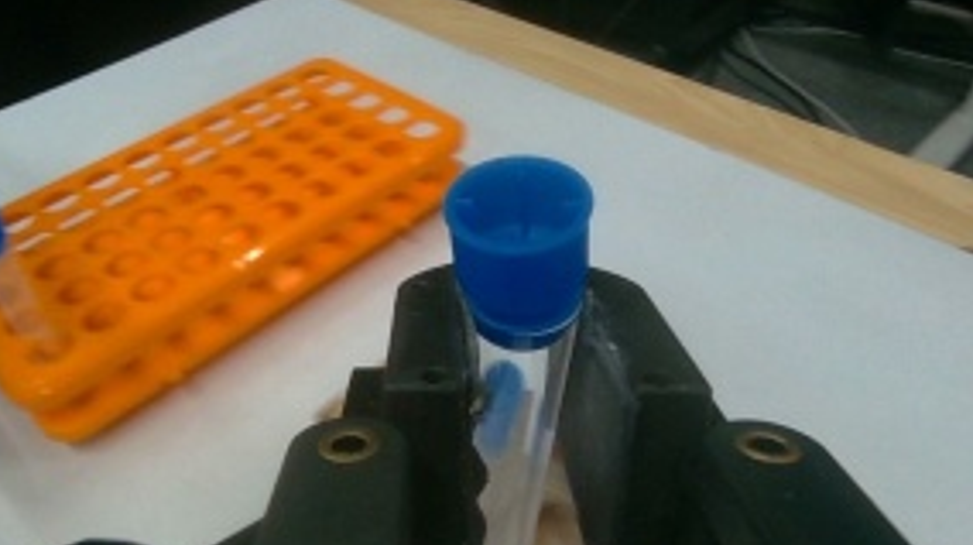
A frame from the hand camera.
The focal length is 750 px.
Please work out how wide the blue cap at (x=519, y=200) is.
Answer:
~1.2 cm
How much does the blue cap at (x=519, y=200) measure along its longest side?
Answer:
~1.9 cm
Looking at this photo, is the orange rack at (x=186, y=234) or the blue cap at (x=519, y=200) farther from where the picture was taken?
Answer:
the orange rack
